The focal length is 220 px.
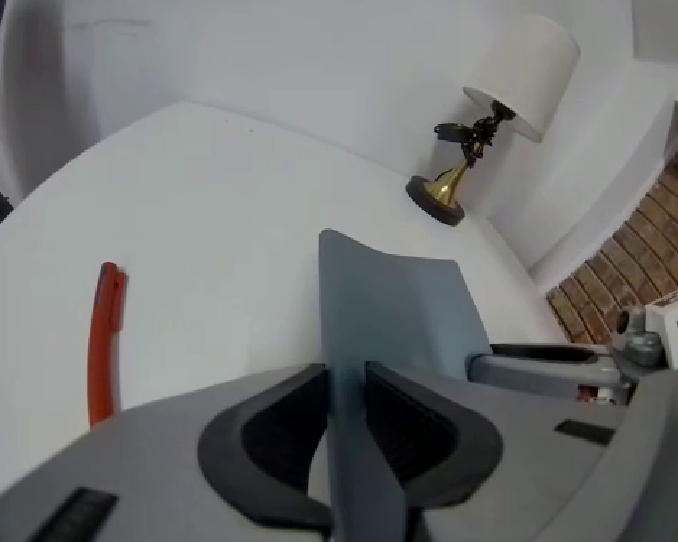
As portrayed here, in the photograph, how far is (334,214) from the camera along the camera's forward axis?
246 mm

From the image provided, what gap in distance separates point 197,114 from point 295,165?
213mm

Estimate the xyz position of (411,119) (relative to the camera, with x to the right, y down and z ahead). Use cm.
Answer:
(14.4, -30.2, 36.2)

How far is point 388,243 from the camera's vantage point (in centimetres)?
25.2

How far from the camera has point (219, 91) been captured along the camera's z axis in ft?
1.001

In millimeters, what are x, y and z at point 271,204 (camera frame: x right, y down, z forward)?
(-70, -68, 212)

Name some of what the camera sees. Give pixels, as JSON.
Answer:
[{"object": "pen", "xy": [101, 344]}, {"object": "brass desk lamp", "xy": [487, 112]}]

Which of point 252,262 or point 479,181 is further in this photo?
point 479,181

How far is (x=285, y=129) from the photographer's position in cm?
36.4

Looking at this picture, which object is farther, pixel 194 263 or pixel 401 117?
pixel 401 117

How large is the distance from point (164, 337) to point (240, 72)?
17.34 inches

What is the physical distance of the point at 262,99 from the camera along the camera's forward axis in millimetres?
326

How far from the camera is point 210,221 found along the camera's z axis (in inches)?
6.61

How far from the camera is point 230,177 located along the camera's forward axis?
0.214 metres

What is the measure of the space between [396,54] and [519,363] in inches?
18.59

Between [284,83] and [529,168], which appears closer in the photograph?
[284,83]

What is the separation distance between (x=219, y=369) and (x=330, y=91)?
1.453ft

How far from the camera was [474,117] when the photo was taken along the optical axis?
348 millimetres
